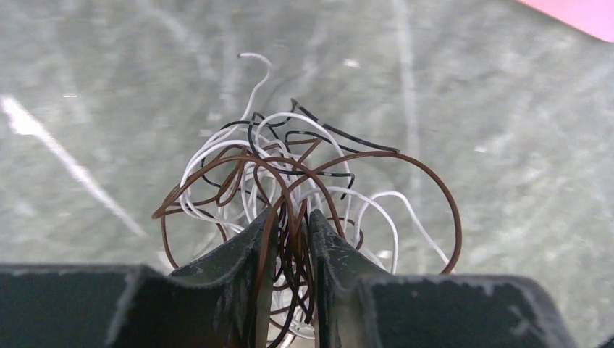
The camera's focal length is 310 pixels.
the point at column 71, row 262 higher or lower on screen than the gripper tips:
lower
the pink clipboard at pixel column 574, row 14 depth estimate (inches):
7.6
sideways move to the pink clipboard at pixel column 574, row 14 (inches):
right: 6.7
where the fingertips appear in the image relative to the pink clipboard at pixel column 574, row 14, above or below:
below
